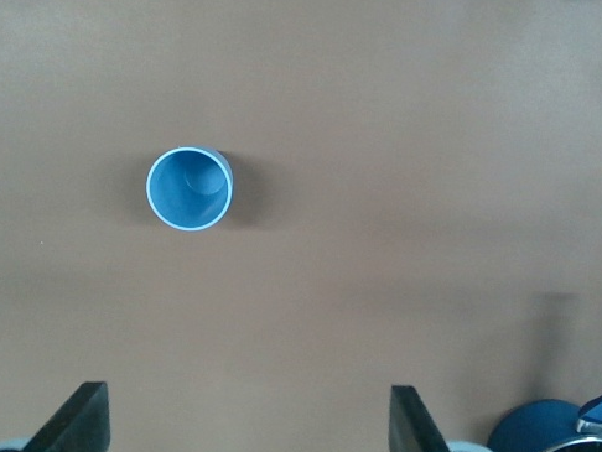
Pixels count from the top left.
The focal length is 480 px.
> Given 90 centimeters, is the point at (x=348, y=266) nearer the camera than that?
yes
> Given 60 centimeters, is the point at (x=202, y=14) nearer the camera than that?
yes
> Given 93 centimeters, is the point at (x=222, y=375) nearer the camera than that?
yes
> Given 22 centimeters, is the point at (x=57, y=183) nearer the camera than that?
no
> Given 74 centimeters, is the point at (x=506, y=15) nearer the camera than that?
yes
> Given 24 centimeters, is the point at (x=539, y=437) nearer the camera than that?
no
